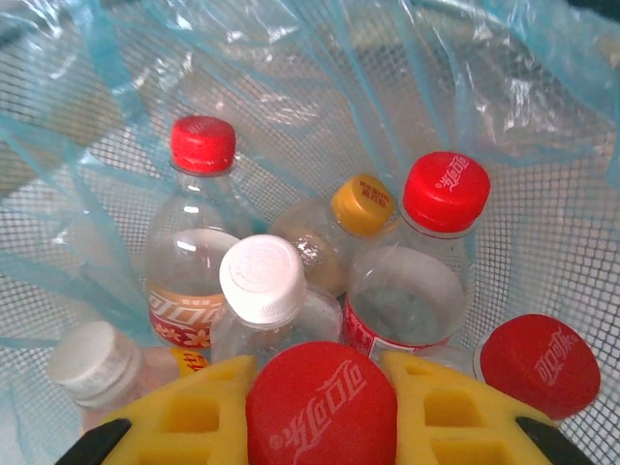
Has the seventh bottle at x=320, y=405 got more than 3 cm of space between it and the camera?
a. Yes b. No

a.

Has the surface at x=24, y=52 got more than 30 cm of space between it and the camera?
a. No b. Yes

a.

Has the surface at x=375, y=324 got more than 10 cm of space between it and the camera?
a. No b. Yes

b.

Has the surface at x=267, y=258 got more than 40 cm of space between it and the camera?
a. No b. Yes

a.

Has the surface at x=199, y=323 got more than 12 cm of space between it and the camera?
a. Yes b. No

a.

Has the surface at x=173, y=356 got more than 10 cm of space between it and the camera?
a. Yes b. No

a.

